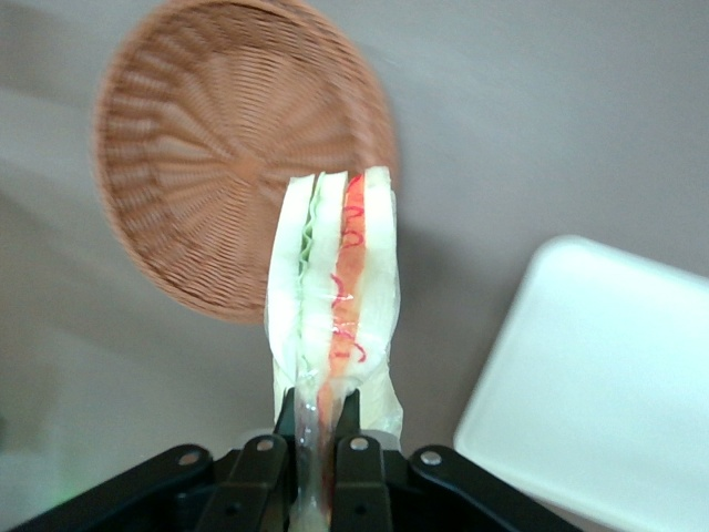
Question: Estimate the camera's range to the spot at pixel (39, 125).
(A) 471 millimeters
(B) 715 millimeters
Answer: A

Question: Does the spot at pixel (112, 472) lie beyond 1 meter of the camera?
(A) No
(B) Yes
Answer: A

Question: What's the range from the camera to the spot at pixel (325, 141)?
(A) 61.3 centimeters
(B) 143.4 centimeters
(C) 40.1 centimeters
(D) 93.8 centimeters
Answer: C

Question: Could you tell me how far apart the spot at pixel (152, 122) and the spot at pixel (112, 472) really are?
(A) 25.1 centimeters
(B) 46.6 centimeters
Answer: B

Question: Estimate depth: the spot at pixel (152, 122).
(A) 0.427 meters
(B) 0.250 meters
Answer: A

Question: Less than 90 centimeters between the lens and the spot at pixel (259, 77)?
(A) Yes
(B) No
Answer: A

